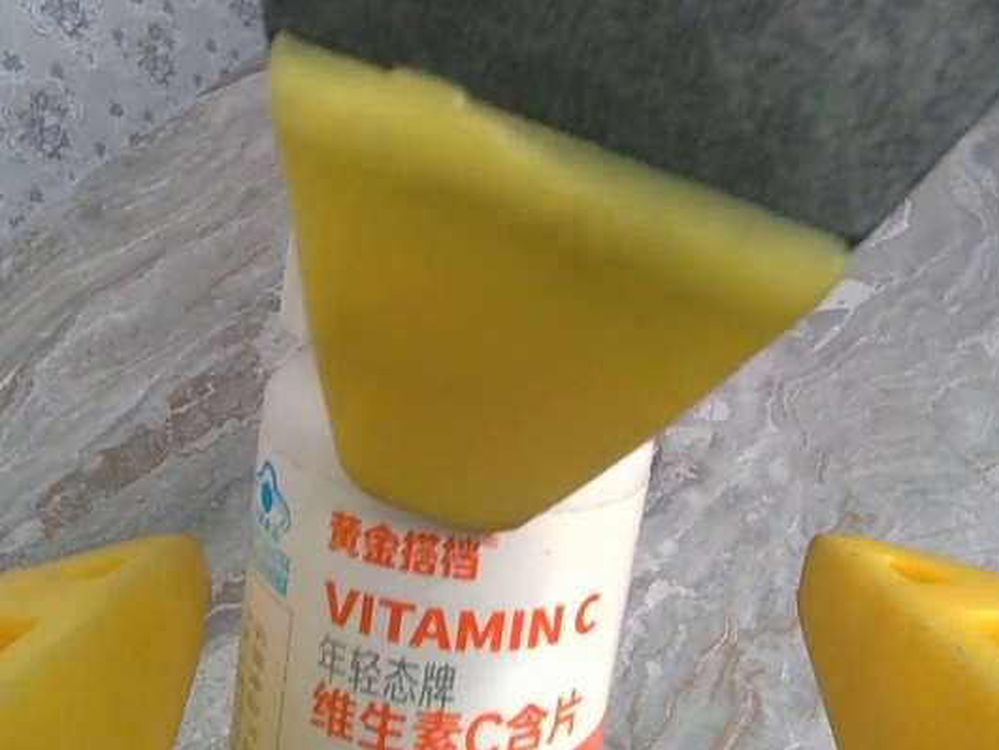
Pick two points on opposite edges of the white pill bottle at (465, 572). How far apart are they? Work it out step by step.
Real size: about 3.8 cm
Edges: (253, 546), (627, 592)
Size in the image = sqrt((627 - 253)^2 + (592 - 546)^2) = 377 px
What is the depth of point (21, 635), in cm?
7.0
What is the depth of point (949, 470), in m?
0.304
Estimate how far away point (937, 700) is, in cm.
6.7
